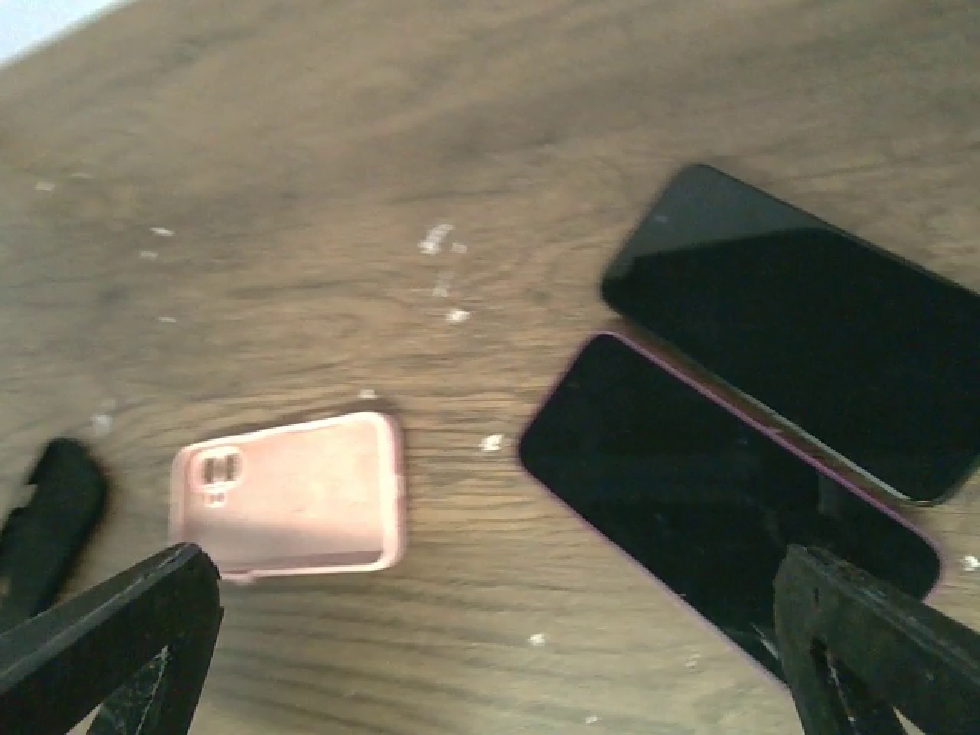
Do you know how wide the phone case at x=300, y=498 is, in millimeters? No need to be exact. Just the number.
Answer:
79
